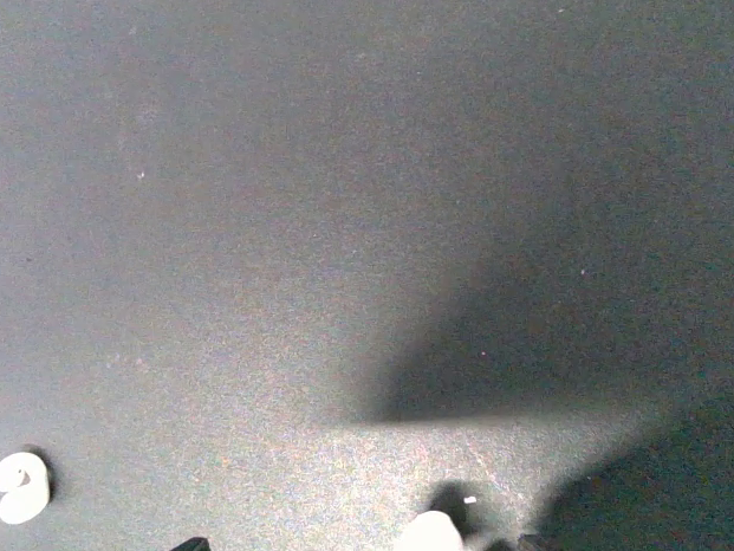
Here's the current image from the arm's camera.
What's the as-the-crow-flies distance from the surface at (51, 209) to the surface at (661, 181) (centimetres)? Digits only.
19.7
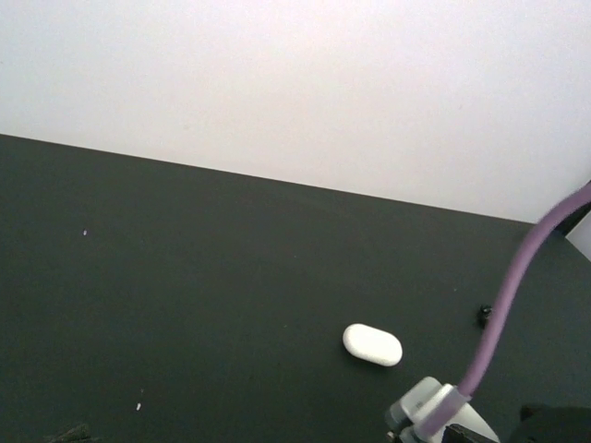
What's the as-the-crow-flies distance from the surface at (531, 277) to the surface at (133, 317) (centimetres)? Digits only.
63.9
